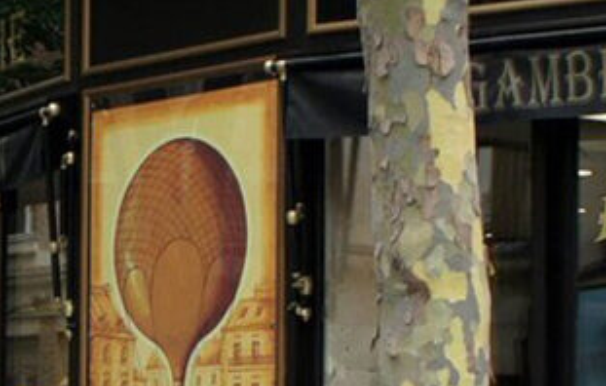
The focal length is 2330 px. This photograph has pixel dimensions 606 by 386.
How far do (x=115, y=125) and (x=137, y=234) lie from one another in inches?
22.5

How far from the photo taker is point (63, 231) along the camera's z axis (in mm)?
12092

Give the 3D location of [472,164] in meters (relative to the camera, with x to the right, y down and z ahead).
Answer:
(0.39, -0.07, 5.38)

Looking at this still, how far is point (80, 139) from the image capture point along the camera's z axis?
11.9 metres

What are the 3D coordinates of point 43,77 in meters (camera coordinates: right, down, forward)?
(-1.36, -0.61, 12.31)

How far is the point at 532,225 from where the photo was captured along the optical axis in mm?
10219

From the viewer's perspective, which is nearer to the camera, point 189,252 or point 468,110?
point 468,110

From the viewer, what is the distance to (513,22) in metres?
10.2

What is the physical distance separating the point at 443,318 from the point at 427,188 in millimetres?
302

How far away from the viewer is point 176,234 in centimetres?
1136

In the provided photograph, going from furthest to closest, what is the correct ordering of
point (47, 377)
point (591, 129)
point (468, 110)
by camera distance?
point (47, 377), point (591, 129), point (468, 110)

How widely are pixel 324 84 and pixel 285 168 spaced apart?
1.57ft

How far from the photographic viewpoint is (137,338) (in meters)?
11.5

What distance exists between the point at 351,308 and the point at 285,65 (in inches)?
46.1

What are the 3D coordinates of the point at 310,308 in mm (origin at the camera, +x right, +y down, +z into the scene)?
(36, 534, 10723)

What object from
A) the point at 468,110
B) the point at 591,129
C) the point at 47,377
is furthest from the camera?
the point at 47,377

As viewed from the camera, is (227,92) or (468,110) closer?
(468,110)

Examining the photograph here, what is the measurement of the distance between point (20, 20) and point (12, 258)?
1391mm

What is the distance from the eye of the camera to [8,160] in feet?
40.2

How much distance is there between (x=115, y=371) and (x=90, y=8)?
6.08ft

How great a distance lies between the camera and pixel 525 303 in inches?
404

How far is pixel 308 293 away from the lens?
10.7 metres

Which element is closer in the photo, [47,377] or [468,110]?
[468,110]
